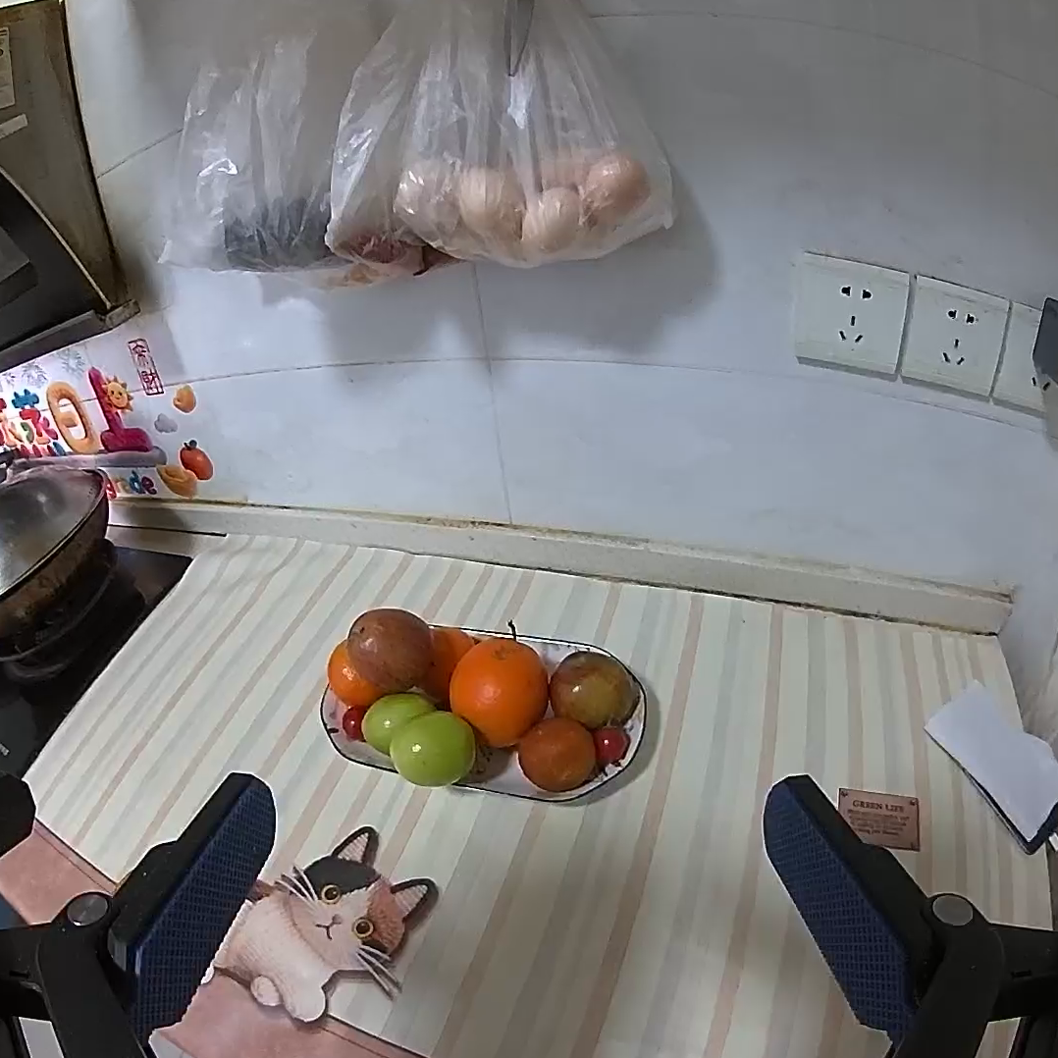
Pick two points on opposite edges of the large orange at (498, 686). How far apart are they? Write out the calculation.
Real size ≈ 7.6 cm
Edges: (465, 654), (537, 723)
Apparent size = √((537 − 465)² + (723 − 654)²) = 100 px
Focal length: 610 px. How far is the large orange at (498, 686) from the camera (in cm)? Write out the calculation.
Distance = focal length × real size / apparent size = 610 × 7.6 / 100 = 46.4 cm
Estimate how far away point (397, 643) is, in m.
0.456
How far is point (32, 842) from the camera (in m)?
0.441
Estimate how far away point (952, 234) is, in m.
0.298
